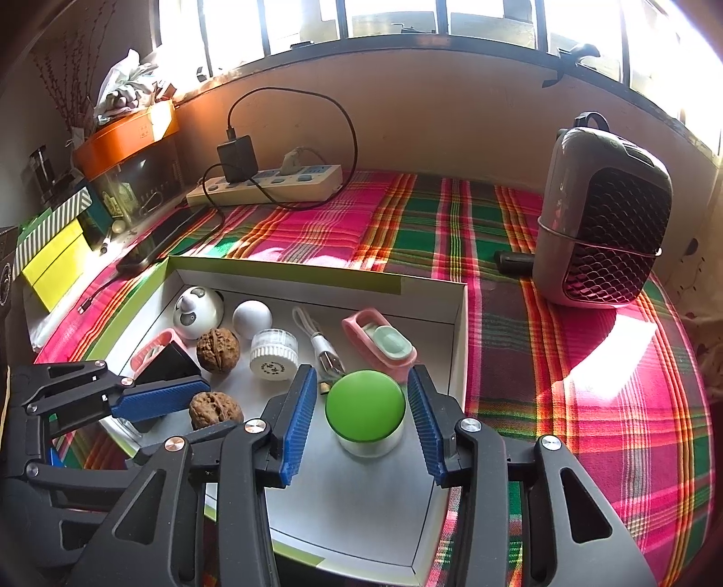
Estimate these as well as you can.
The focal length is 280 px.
Euclidean the point at (507, 442)–the point at (182, 146) (centimetres)	67.4
depth order the point at (182, 146) vs the point at (436, 214) - farther	point at (182, 146)
the point at (507, 442) depth (from camera) (centimetres)	7.1
camera depth of the point at (155, 433) (centimetres)	12.7
distance from the point at (338, 336) to the point at (155, 433) (centimetres)	14.0
the point at (338, 336) camera range (centimetres)	17.2
camera range to the point at (384, 205) (centimetres)	30.3
depth reading for the point at (326, 129) (centimetres)	37.2
